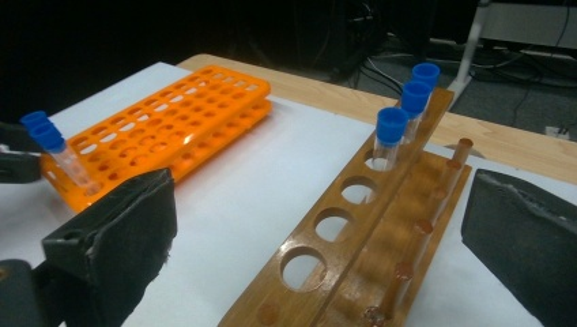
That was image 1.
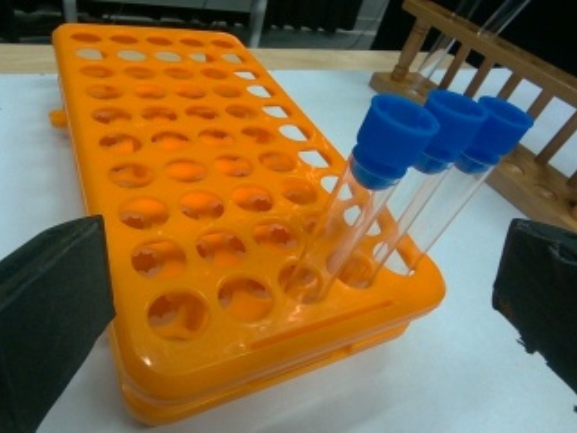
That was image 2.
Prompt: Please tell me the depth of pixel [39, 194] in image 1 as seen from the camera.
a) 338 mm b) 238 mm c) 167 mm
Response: a)

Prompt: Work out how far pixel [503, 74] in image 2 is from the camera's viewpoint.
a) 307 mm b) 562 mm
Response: b)

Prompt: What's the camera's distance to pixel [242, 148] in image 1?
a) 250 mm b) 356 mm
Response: b)

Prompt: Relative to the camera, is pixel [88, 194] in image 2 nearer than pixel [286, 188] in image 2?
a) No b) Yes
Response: b)

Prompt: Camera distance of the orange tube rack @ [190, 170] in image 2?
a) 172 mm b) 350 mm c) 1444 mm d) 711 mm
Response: a)

